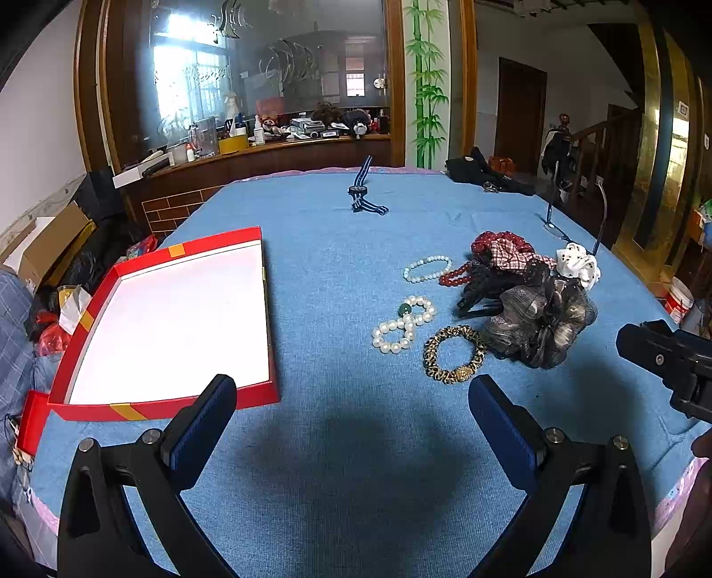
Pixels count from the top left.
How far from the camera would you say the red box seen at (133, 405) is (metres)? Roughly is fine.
0.15 metres

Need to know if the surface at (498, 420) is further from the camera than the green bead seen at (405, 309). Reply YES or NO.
NO

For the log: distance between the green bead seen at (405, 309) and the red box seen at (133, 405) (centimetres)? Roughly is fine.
26 centimetres

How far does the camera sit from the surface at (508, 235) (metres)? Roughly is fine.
0.33 metres

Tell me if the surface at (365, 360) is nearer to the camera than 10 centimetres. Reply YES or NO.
NO

